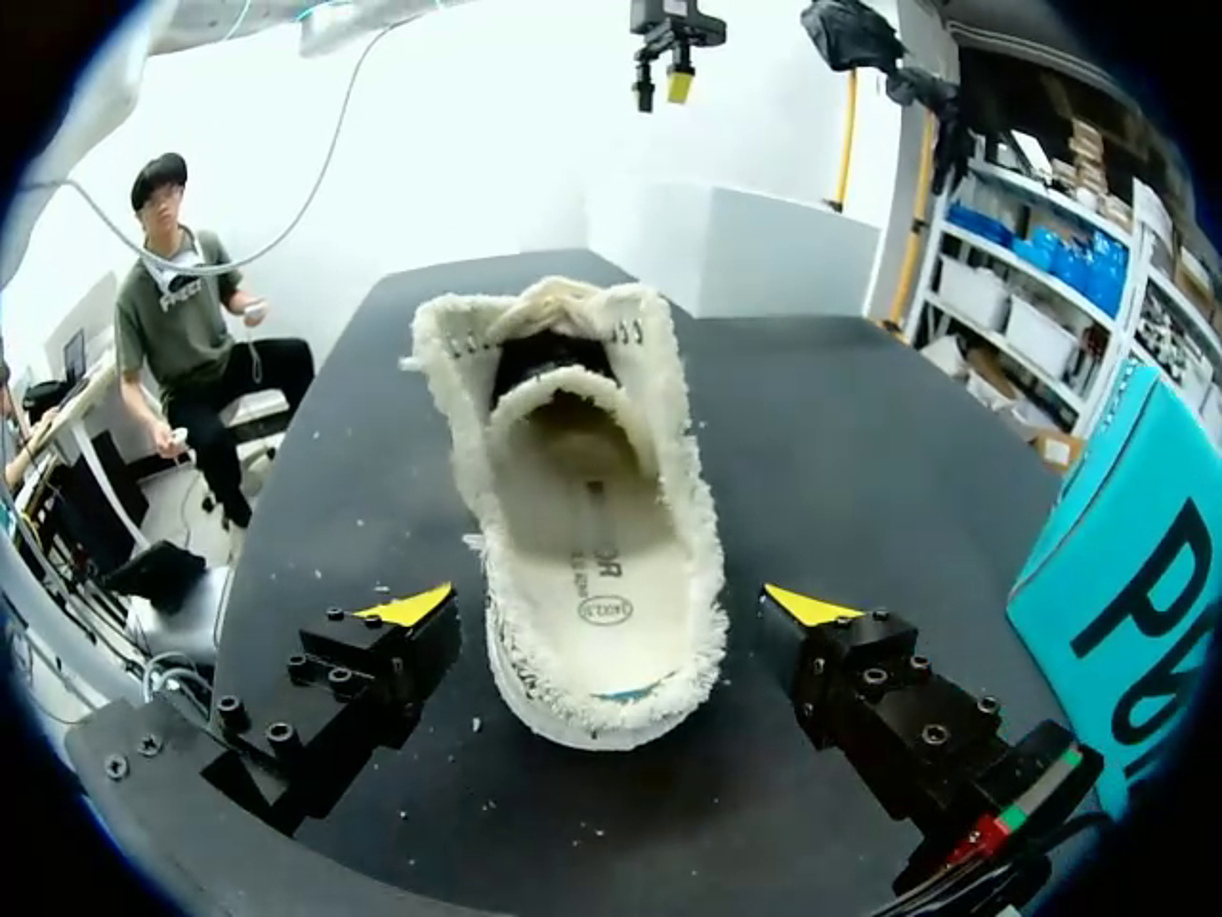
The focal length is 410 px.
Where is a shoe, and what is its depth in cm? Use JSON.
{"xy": [558, 386], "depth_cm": 13.5}
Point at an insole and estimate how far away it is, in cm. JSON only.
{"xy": [600, 562], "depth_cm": 14.2}
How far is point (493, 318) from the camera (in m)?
0.166
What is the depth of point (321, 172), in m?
0.835
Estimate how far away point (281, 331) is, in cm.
115.5
